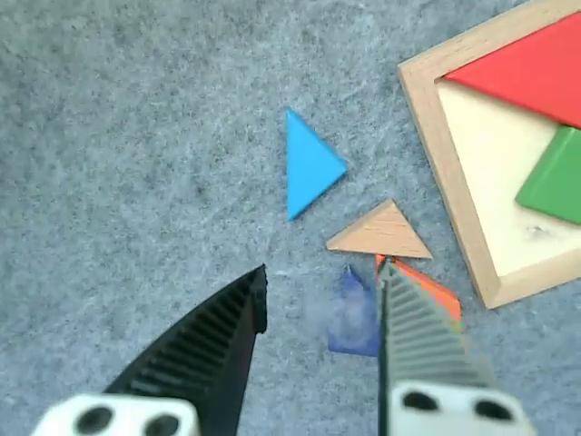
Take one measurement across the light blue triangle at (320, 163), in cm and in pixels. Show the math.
Real span ≈ 2.4 cm
Endpoints: (286, 164), (346, 163)
Apparent span = √((346 - 286)² + (164 - 163)²) = 60 px
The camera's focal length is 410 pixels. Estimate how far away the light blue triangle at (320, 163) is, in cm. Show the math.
Depth = focal length · real span / apparent span = 410 · 2.4 / 60 = 16.4 cm
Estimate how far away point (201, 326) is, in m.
0.102
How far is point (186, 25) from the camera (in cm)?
15.2
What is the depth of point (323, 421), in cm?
23.8
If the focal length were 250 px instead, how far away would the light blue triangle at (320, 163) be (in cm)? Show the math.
Depth = focal length · real span / apparent span = 250 · 2.4 / 60 = 10.0 cm
